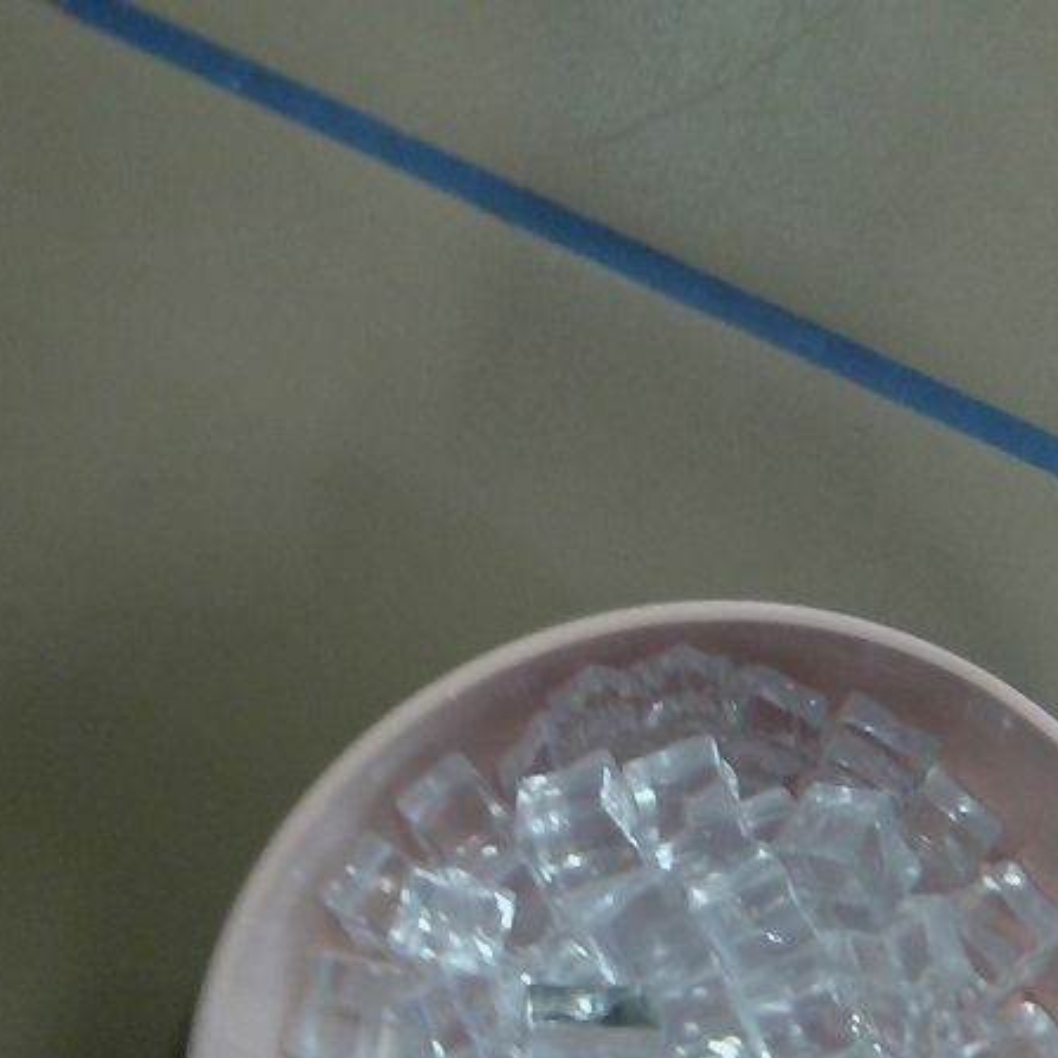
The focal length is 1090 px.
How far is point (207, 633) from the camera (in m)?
0.297
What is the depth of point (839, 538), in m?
0.302
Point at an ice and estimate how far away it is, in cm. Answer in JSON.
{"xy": [450, 924], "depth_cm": 24.0}
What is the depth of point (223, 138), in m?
0.295
